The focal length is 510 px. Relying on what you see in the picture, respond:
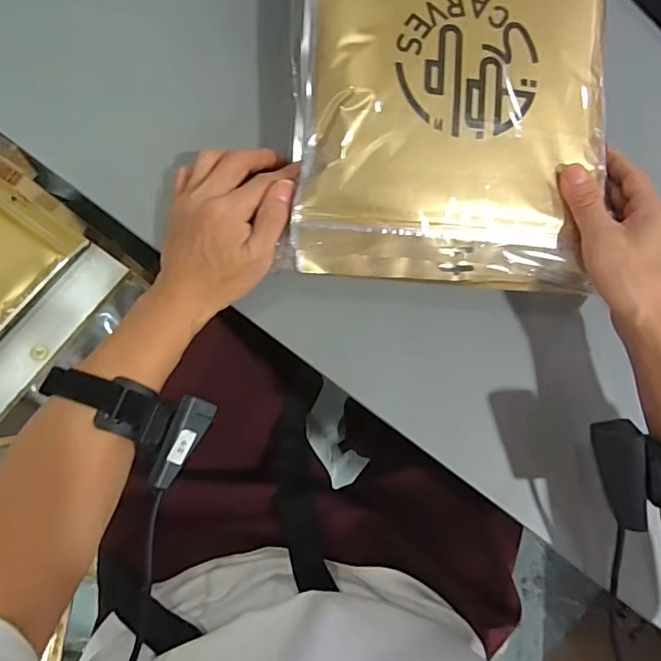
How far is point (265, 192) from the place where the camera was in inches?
14.95

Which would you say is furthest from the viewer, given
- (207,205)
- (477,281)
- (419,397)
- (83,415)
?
(419,397)

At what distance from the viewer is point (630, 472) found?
1.197 ft

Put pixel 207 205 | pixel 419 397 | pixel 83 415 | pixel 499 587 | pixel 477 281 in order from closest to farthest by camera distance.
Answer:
pixel 83 415, pixel 207 205, pixel 477 281, pixel 419 397, pixel 499 587

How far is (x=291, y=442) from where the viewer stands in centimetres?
53.8

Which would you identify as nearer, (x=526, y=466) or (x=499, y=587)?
(x=526, y=466)

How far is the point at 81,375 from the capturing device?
34.7 cm

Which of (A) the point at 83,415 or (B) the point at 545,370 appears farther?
(B) the point at 545,370

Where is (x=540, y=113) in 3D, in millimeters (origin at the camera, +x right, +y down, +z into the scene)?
(160, -168, 381)

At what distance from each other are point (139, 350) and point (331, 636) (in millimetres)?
232

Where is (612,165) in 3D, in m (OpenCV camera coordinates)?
(0.230, -0.137, 0.410)

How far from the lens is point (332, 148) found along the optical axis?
369 mm

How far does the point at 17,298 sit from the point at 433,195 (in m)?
0.644

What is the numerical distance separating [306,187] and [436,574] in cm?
39.3

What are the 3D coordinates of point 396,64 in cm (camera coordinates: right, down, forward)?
(4.9, -19.8, 36.3)

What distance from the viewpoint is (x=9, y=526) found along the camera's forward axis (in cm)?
31.3

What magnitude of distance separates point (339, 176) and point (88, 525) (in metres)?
0.286

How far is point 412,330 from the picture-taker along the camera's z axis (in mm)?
451

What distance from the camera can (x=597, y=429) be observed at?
37.5 centimetres

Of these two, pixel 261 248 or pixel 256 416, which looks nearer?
pixel 261 248

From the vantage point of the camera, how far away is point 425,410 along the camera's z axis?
0.447 metres

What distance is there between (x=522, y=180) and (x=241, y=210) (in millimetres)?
211

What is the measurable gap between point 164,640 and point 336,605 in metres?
0.144
